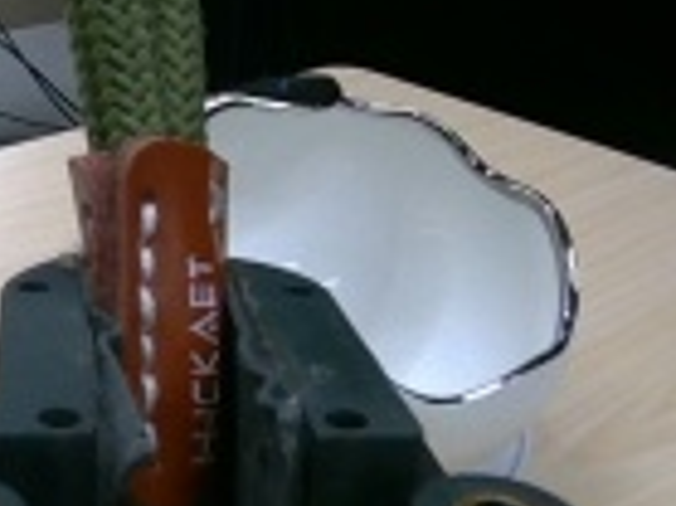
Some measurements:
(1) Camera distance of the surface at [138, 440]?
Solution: 8.8 cm
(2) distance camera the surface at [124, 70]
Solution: 10.1 cm
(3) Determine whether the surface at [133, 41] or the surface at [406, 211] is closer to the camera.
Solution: the surface at [133, 41]
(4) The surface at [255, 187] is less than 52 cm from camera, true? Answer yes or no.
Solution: yes
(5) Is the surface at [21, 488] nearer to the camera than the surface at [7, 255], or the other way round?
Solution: the surface at [21, 488]
